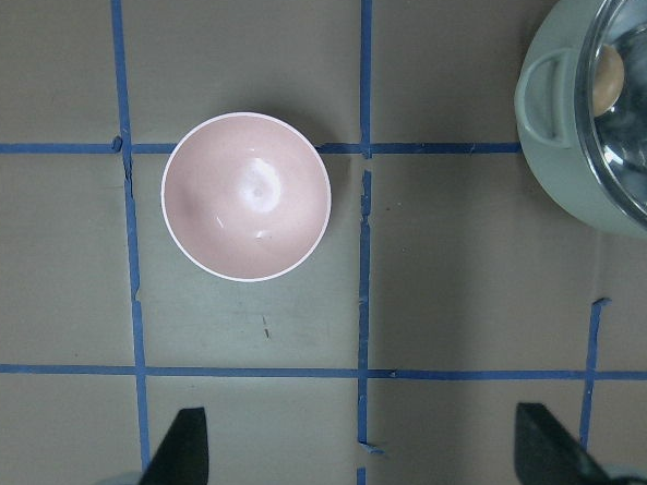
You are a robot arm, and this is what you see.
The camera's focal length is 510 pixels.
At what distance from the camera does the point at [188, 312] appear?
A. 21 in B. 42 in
A.
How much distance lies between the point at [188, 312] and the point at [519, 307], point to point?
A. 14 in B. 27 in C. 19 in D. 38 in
A.
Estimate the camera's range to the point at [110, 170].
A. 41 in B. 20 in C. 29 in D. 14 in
B.
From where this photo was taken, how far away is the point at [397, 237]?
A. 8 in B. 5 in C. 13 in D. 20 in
D.
